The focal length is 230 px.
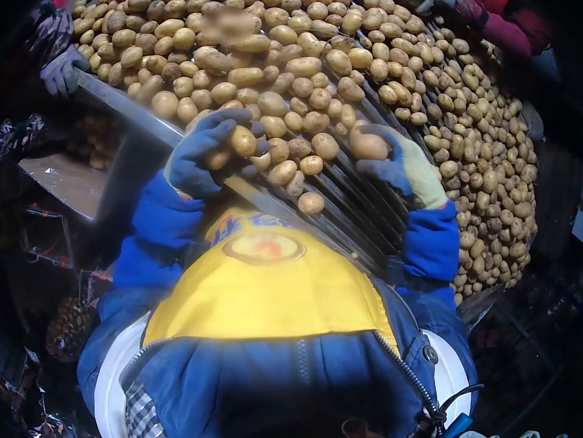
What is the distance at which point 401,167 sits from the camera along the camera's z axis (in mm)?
300

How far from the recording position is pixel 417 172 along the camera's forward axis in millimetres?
287

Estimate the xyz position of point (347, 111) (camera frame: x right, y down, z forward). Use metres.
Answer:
(0.104, -0.200, 0.374)

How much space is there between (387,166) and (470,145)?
1.209ft

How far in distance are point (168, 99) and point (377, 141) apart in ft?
1.110

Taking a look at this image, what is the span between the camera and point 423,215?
290mm

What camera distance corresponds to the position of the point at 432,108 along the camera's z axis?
40.7cm

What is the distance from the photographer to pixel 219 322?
0.129m

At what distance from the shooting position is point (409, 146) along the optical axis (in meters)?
0.294

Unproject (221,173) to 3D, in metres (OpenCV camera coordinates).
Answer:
(-0.098, -0.066, 0.304)

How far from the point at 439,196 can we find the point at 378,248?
0.270 m

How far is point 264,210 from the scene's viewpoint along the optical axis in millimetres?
438

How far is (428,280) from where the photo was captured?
31.5 cm

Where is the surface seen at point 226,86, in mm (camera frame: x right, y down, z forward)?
(-100, -212, 302)

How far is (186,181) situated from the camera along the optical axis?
0.262m

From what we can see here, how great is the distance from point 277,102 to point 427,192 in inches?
10.63

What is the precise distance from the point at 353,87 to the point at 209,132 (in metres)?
0.268
